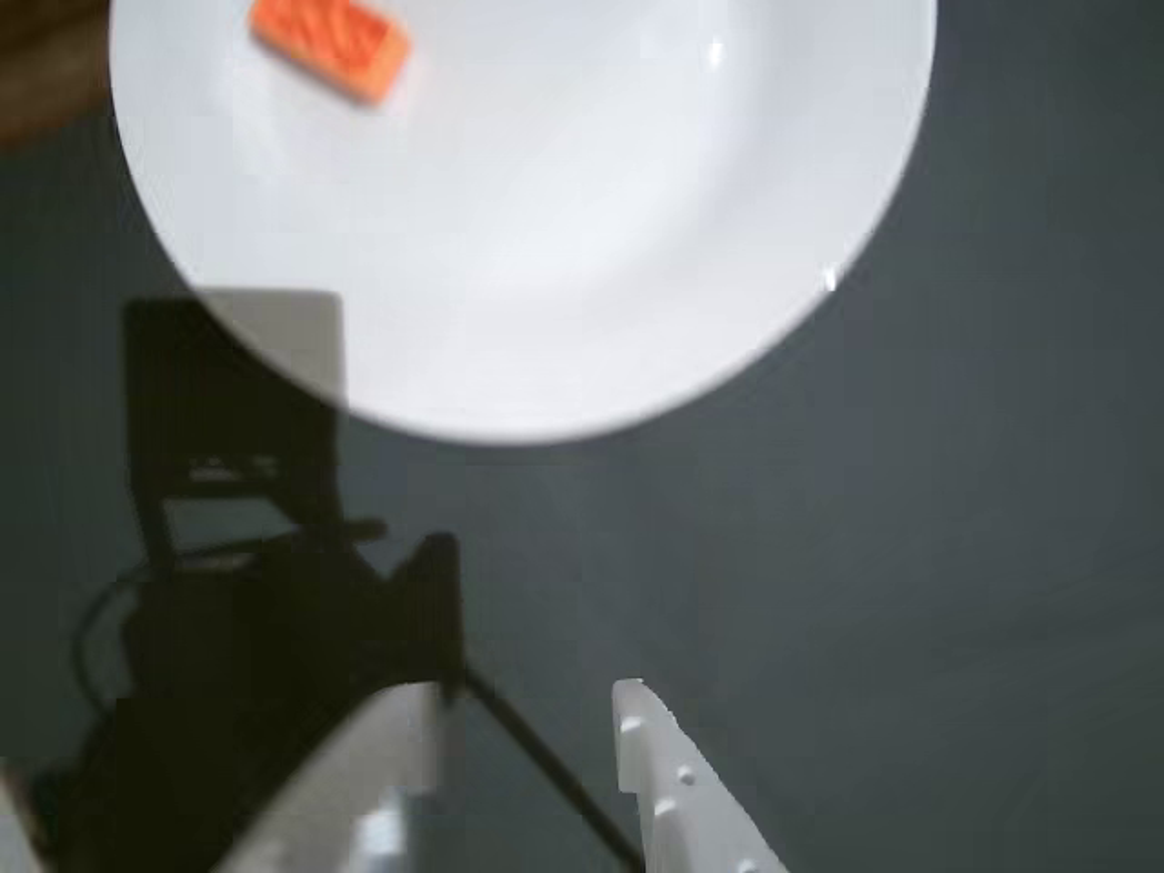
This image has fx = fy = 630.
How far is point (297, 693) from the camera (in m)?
0.20
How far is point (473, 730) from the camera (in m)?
0.19
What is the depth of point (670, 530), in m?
0.18
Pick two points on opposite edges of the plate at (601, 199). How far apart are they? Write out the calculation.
True span ≈ 15.6 cm
Edge pixels: (153, 221), (875, 221)
Span in the image = 875 - 153 = 722 px
